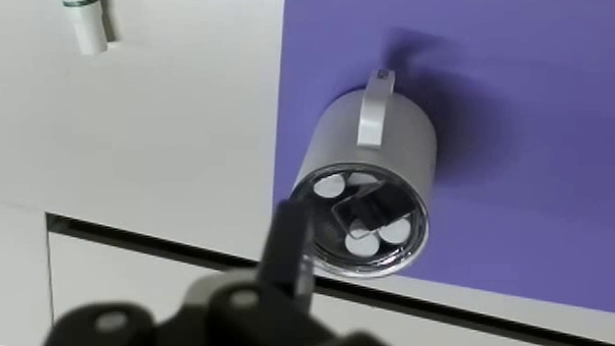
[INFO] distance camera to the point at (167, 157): 0.57m
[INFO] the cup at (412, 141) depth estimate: 0.46m
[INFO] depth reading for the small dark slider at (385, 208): 0.44m
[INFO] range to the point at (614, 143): 0.49m
